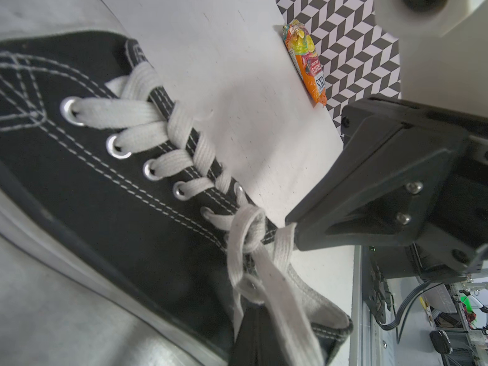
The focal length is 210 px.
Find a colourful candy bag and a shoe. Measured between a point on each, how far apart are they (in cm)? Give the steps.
Colourful candy bag: at (295, 35), depth ~ 37.8 cm
Shoe: at (67, 148), depth ~ 7.2 cm
Gap in the image plane ~ 29.3 cm
Depth gap = 37.8 - 7.2 = 30.6 cm
Total distance = sqrt(gap in the image plane**2 + depth gap**2) = sqrt(29.3**2 + 30.6**2) = 42.4 cm
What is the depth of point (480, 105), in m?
0.096
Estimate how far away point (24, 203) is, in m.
0.065
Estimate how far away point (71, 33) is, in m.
0.075
